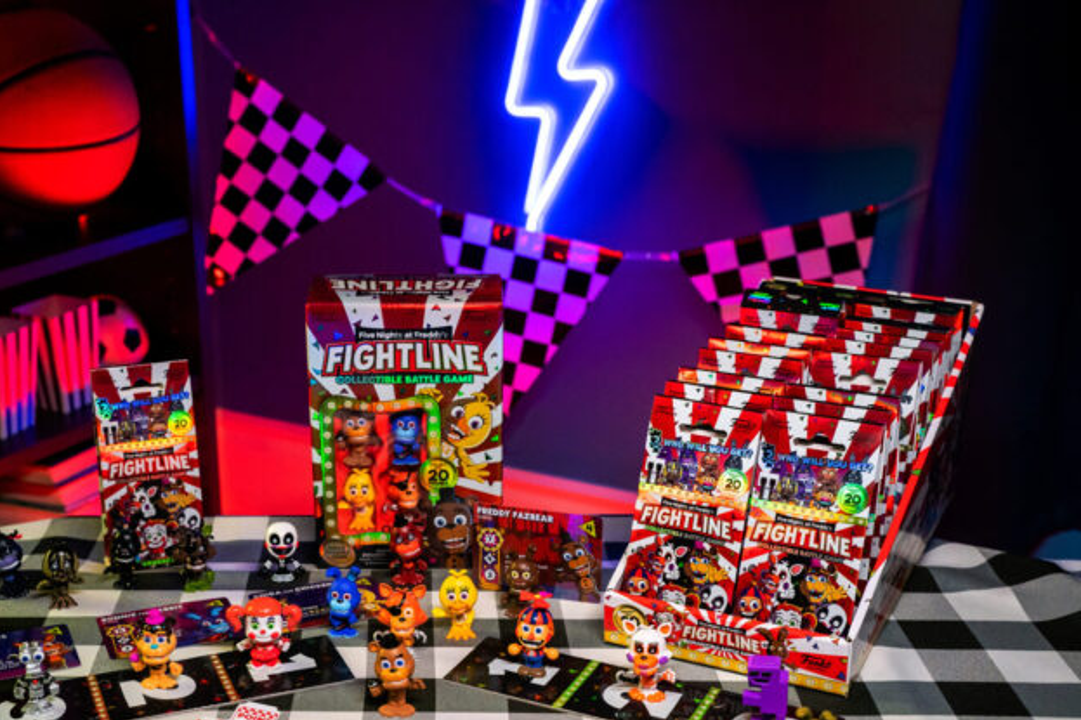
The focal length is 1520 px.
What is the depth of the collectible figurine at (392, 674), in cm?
102.5
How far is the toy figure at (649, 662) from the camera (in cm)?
104.1
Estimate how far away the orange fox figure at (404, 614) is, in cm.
97.7
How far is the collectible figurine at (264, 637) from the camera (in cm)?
95.9
